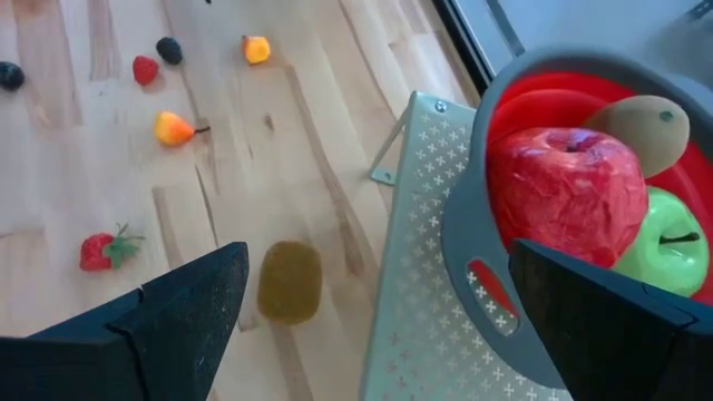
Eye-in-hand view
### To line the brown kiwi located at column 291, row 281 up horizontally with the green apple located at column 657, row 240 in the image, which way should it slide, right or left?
right

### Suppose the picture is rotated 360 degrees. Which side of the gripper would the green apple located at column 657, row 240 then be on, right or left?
right

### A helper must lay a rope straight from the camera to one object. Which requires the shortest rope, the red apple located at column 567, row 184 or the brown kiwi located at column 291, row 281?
the red apple

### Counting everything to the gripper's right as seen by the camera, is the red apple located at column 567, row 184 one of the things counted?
yes

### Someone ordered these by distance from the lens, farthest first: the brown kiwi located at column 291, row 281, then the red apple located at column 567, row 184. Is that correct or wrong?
correct

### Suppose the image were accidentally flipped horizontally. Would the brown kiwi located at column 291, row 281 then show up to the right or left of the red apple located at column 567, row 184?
right

